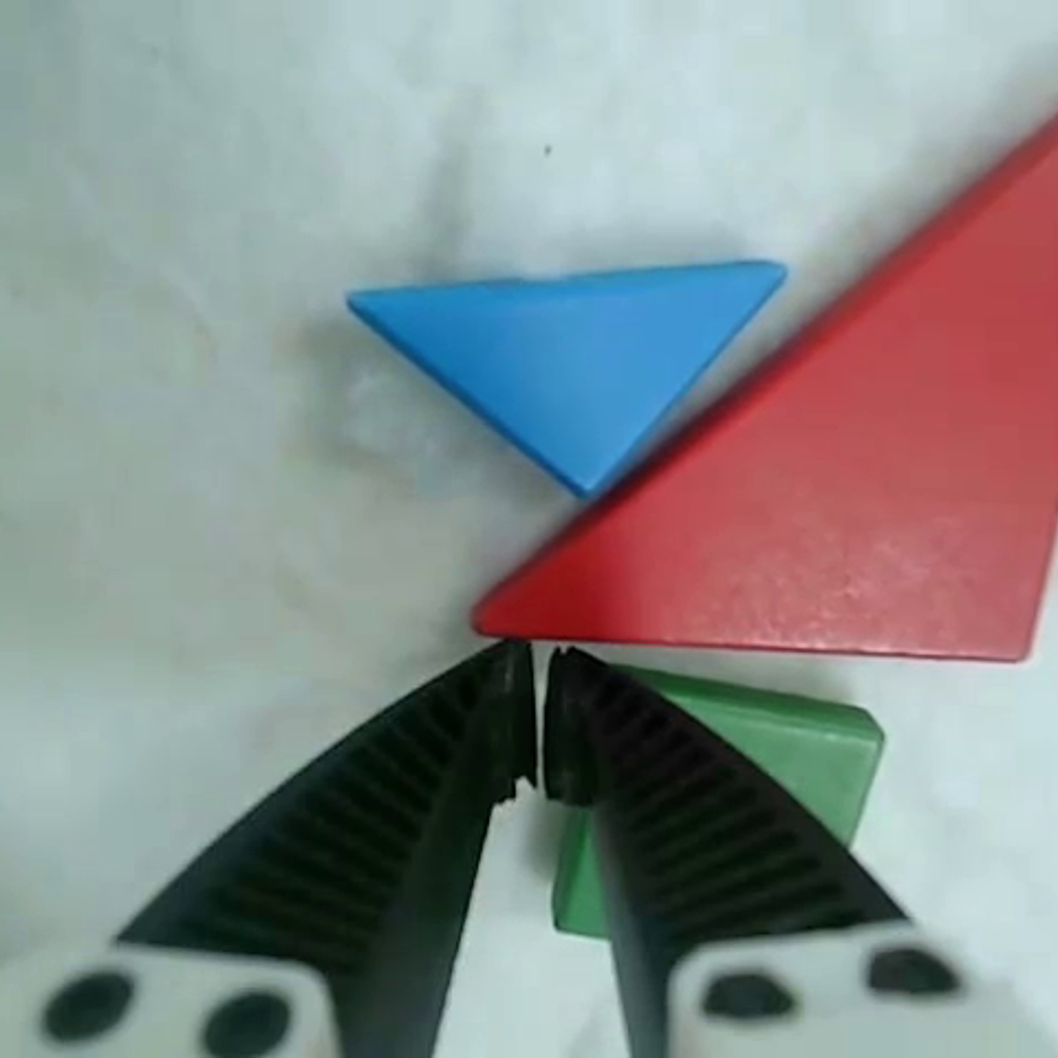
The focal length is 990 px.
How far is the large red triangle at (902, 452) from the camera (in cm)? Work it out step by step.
True span ≈ 4.6 cm
Endpoints: (800, 331), (1037, 613)
Span in pixels = √((1037 - 800)² + (613 - 331)²) = 368 px
Distance from the camera = focal length · true span / span in pixels = 990 · 4.6 / 368 = 12.4 cm
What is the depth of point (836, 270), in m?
0.119
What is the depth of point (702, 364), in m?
0.112
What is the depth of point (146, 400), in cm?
11.5
